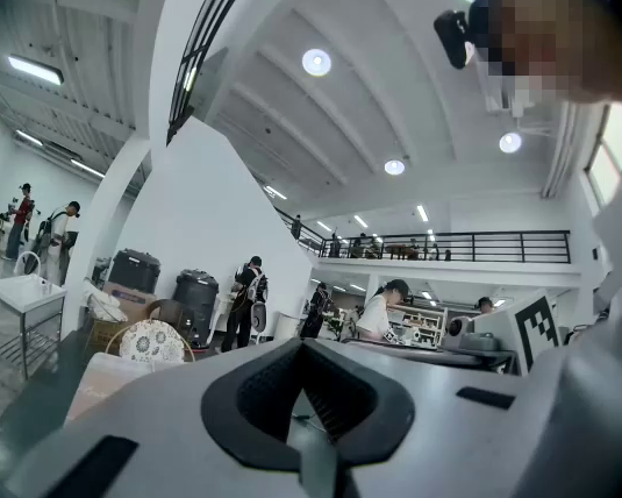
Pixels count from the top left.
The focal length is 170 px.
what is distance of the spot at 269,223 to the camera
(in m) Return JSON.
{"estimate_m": 3.558}

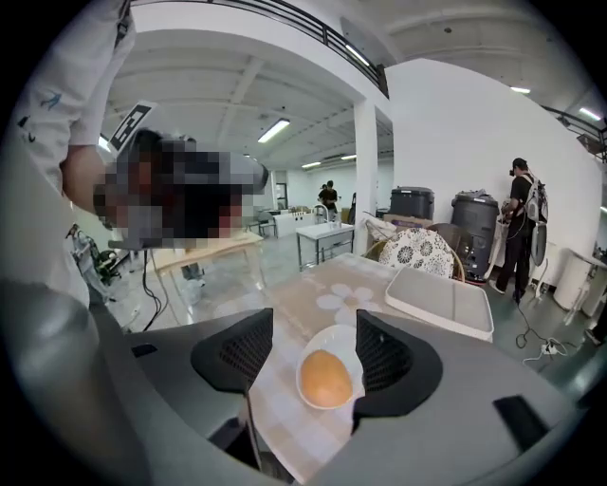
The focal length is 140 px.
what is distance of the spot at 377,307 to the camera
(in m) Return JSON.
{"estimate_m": 0.350}

